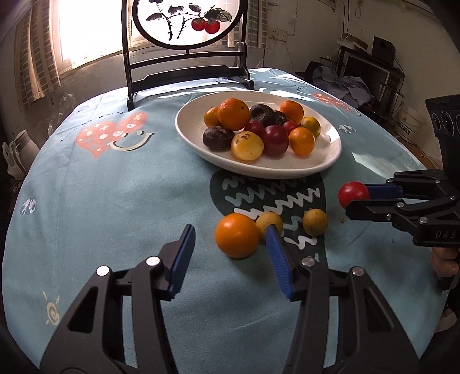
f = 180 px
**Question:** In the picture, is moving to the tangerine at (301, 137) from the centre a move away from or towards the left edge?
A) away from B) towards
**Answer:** A

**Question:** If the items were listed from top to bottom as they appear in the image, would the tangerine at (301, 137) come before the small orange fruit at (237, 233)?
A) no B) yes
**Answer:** B

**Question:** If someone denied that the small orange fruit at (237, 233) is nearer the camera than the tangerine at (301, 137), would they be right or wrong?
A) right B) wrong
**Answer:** B

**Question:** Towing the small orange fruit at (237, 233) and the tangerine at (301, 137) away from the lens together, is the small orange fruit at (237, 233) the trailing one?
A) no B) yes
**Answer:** B

